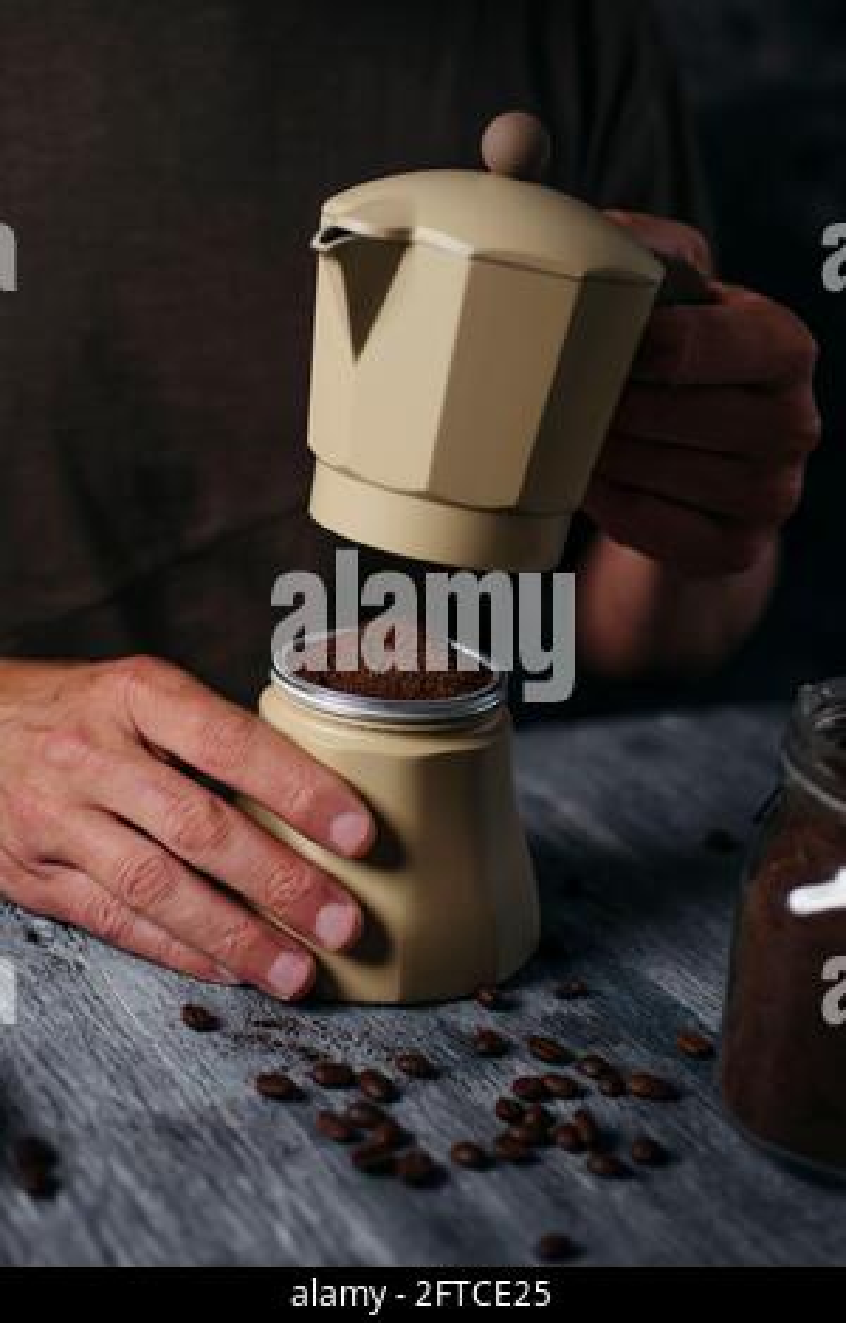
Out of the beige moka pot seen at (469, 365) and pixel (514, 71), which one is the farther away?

pixel (514, 71)

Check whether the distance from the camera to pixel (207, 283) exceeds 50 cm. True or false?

true

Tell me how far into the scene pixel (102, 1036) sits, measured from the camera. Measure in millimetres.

about 782 mm

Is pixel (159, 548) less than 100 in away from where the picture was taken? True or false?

true

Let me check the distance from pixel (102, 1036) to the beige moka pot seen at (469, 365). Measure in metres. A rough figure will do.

about 0.22 m

